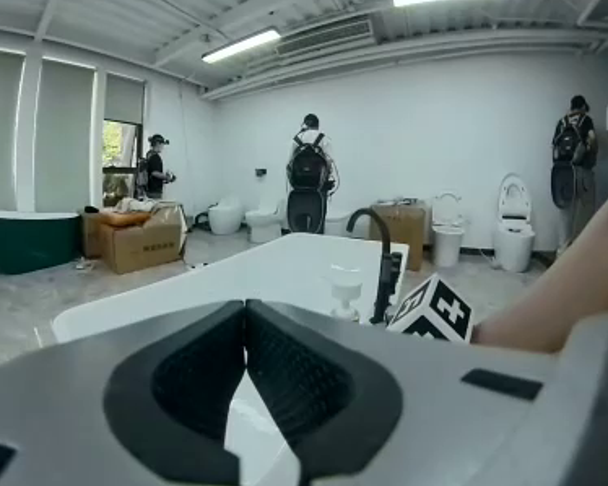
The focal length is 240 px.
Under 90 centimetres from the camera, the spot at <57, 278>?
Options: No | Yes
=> No
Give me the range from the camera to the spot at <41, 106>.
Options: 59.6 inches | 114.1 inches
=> 59.6 inches
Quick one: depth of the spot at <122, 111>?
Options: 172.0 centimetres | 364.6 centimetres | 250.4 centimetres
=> 250.4 centimetres
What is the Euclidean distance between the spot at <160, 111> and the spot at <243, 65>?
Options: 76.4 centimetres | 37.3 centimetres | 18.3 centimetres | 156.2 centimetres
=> 156.2 centimetres
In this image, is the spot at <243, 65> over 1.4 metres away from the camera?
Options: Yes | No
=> Yes
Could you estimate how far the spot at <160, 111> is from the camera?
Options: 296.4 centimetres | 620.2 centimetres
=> 296.4 centimetres
